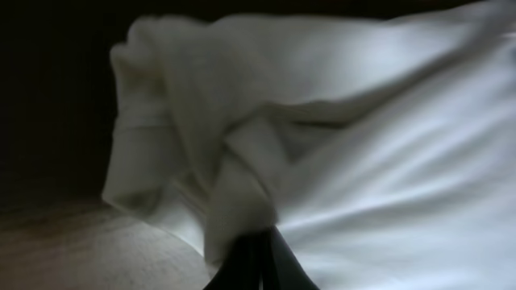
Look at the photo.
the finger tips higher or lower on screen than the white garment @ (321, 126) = lower
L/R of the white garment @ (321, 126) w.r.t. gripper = right
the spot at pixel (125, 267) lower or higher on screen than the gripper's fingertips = lower
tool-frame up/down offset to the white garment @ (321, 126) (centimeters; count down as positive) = -3.0
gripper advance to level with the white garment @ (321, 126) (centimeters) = 3.4
